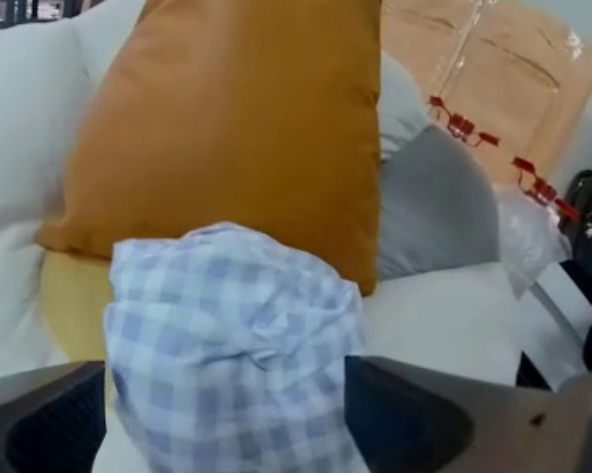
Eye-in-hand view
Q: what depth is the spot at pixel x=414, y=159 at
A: Around 42.3 centimetres.
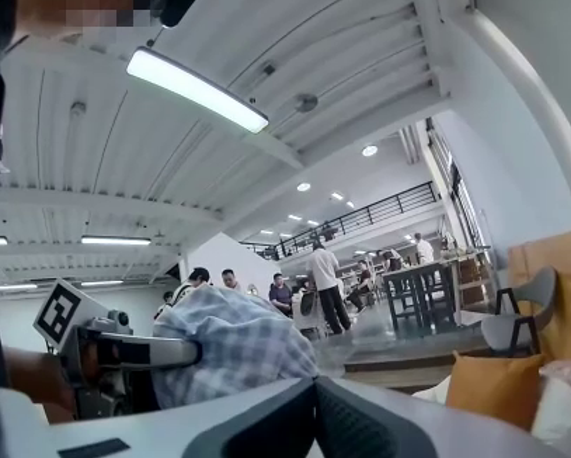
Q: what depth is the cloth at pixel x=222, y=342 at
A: Around 17.2 centimetres.
